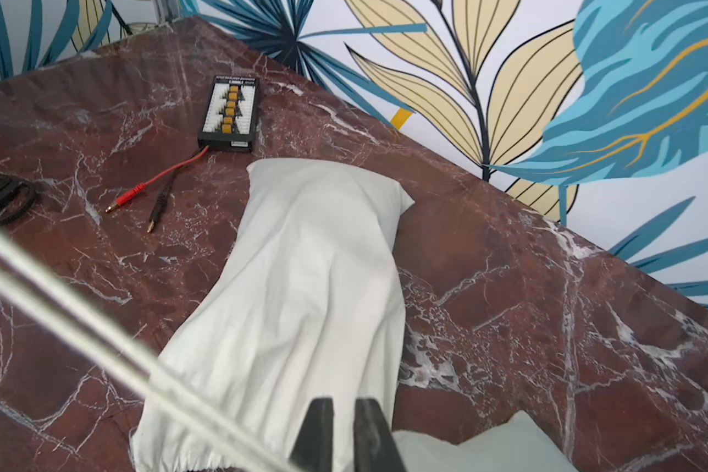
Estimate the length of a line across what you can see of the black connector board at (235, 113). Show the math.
True span ≈ 6.9 cm
Opposite edges: (207, 110), (257, 117)
Apparent span = √((257 − 207)² + (117 − 110)²) = 50 px
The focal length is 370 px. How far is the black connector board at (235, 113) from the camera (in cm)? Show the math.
Depth = focal length × true span ÷ apparent span = 370 × 6.9 ÷ 50 = 51.1 cm
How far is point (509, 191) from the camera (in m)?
0.512
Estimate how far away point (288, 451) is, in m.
0.262
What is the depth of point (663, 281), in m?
0.451
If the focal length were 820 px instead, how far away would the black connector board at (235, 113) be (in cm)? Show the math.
Depth = focal length × true span ÷ apparent span = 820 × 6.9 ÷ 50 = 113.2 cm
